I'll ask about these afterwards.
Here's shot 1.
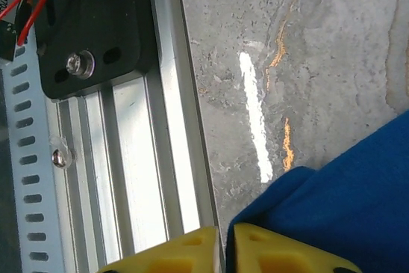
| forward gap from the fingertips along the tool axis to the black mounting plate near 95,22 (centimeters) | 7.3 |
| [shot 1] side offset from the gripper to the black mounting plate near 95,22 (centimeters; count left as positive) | 6.0 |
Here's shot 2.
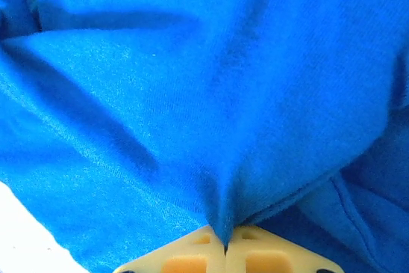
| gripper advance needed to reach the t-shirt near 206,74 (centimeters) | 0.5 |
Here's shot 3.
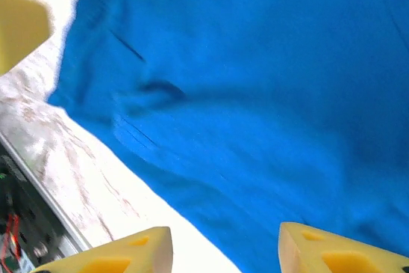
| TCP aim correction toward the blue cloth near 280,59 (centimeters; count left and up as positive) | (-3.1, 3.9) |
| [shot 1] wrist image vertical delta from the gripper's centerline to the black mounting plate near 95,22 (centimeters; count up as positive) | 5.8 |
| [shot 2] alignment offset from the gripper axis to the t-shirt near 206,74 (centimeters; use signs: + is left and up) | (0.5, 5.2) |
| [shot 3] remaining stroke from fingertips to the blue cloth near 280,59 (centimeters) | 8.5 |
